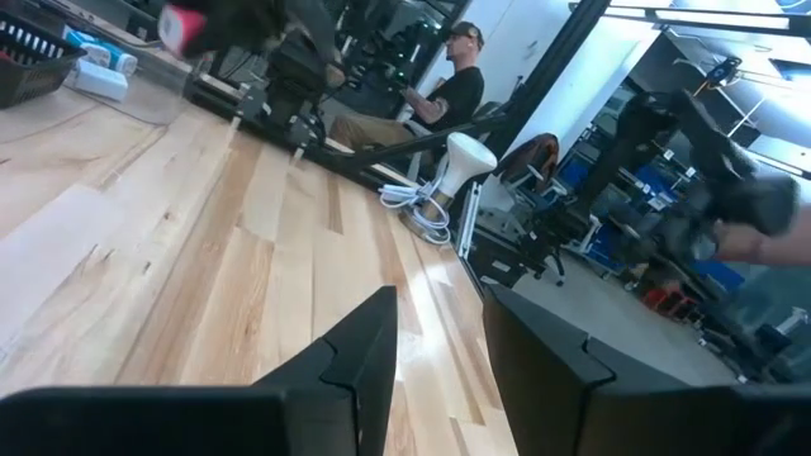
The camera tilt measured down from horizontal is 20 deg.
